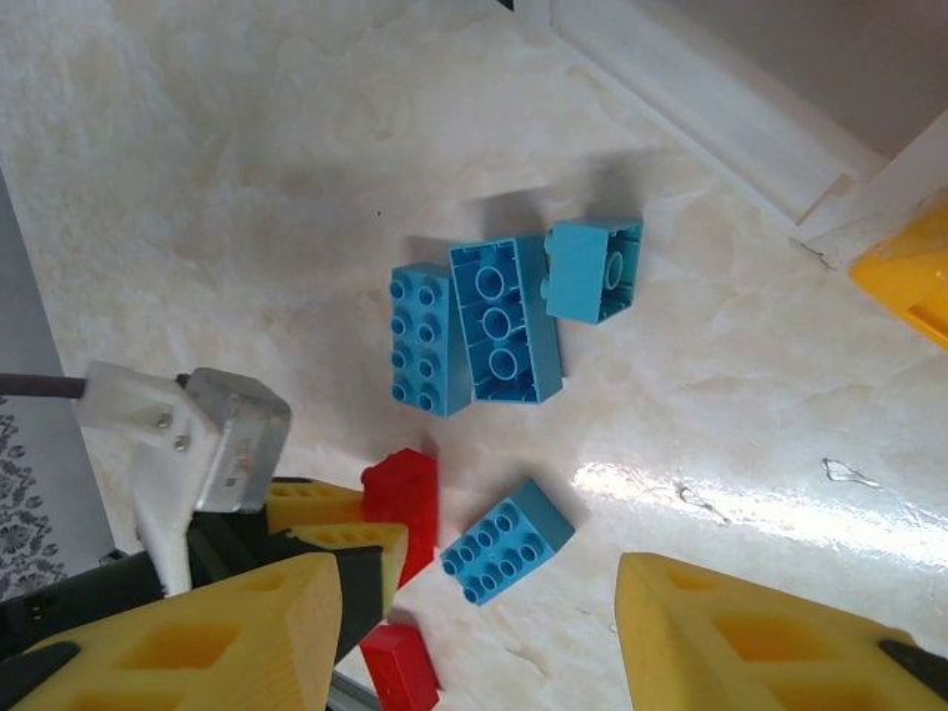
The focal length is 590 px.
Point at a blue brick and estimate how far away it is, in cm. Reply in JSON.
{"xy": [522, 533], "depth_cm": 25.3}
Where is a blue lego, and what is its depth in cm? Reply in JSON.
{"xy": [594, 252], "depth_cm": 18.4}
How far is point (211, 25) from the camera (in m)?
0.308
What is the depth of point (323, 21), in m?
0.263
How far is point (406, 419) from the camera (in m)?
0.303
